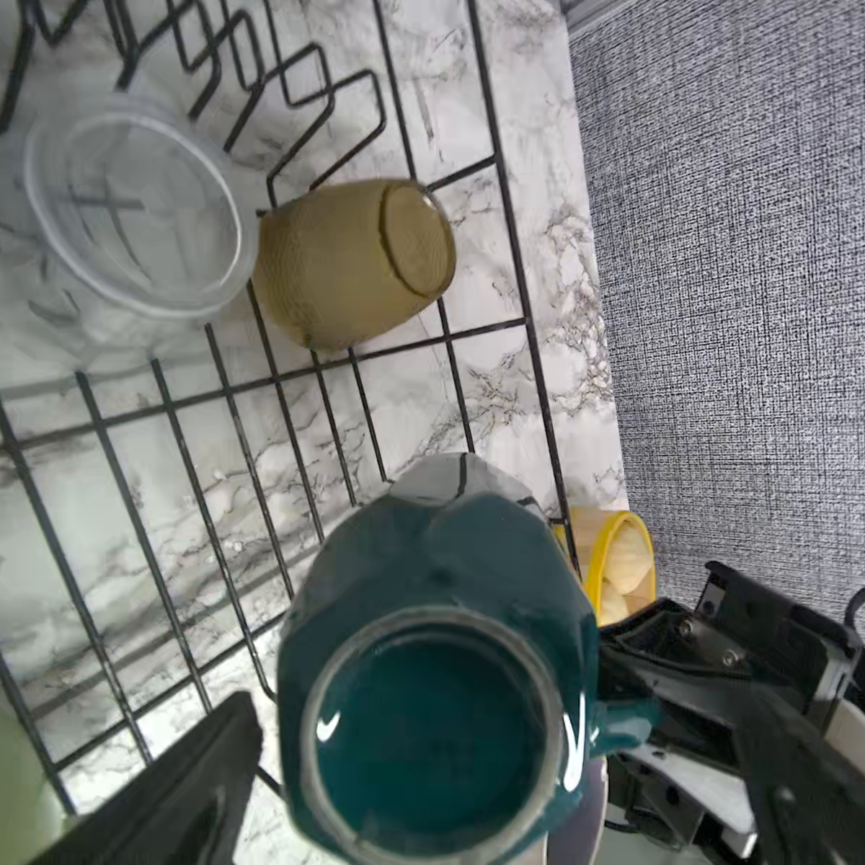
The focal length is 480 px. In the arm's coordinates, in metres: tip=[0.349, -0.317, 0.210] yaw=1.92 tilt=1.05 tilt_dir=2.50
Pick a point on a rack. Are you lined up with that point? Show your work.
Rack: at (34, 25)
Spot straight below the gripper: (111, 577)
Error right in the picture ≈ -0.027 m
Error up in the picture ≈ 0.206 m
Picture right, in the arm's axes = (cos(yaw), sin(yaw)) = (cos(1.92), sin(1.92)) = (-0.342, 0.940)
Picture up, in the arm's axes = (-sin(yaw), cos(yaw)) = (-0.940, -0.342)
Move = error right × picture right + error up × picture up = -0.027 × (-0.342, 0.940) + 0.206 × (-0.940, -0.342) = (-0.184, -0.096) m
Target = tip + move = (0.349, -0.317) + (-0.184, -0.096) = (0.165, -0.413) m
Distance to move = √((-0.184)² + (-0.096)²) = 0.208 m
Lined up (within 0.02 m)? 0.208 ≥ 0.02, so no
